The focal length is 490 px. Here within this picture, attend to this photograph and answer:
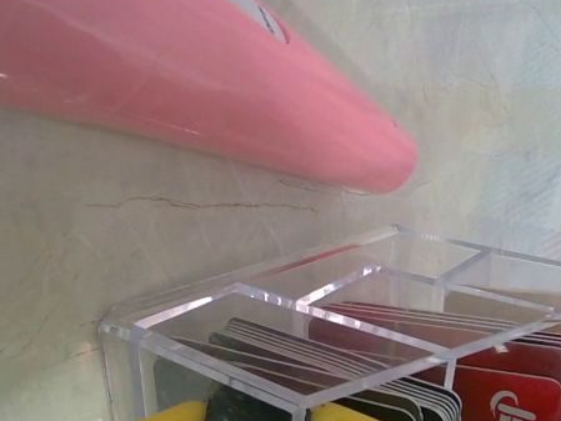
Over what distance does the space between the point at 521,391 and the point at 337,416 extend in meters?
0.054

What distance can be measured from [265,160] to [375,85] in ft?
0.228

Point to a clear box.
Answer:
(235, 305)

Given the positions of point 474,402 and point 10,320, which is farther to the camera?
point 474,402

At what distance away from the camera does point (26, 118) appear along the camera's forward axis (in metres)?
0.084

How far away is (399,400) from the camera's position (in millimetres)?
98

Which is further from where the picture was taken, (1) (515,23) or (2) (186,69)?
(1) (515,23)

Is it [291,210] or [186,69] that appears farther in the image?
[291,210]

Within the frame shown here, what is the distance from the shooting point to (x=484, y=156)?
0.239 metres

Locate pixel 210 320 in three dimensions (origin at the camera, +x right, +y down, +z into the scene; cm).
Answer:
(-1.7, 2.6, 11.4)

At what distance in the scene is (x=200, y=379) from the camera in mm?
95

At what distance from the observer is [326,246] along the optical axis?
0.158 meters

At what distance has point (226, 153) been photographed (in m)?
0.098

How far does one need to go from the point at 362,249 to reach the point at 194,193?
0.259 ft

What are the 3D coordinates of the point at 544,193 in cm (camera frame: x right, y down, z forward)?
(17.1, -1.1, 32.8)

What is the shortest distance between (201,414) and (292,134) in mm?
55

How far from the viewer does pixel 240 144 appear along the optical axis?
0.093 meters

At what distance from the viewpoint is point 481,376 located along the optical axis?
0.111 m
